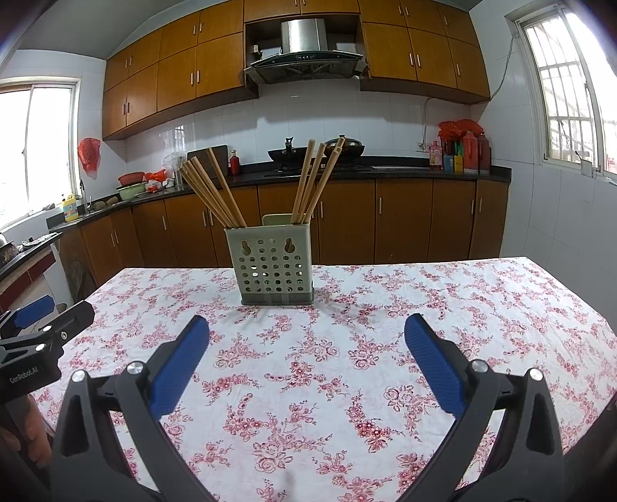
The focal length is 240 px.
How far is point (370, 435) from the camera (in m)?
0.17
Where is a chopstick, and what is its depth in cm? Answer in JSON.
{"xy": [309, 155], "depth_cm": 26.6}
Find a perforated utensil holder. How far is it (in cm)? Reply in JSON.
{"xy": [270, 255], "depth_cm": 36.4}
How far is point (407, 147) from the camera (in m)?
1.80
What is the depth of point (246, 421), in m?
0.20
